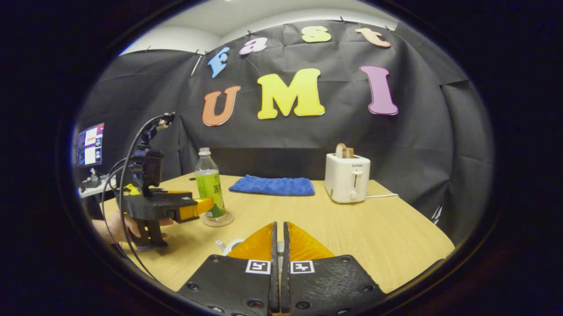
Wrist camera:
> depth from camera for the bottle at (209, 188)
Maybe 28.9 cm.
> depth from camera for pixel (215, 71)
82.4 cm from the camera.
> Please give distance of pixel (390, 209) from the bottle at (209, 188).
Roughly 52.4 cm in a straight line.
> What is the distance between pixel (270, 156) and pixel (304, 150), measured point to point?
Around 18.1 cm.
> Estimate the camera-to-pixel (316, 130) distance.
63.7 cm or so.
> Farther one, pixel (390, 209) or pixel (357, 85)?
Pixel (357, 85) lies farther out.
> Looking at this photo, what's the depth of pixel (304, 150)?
67.1 cm, roughly.
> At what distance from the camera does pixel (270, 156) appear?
Somewhere near 72.8 cm.
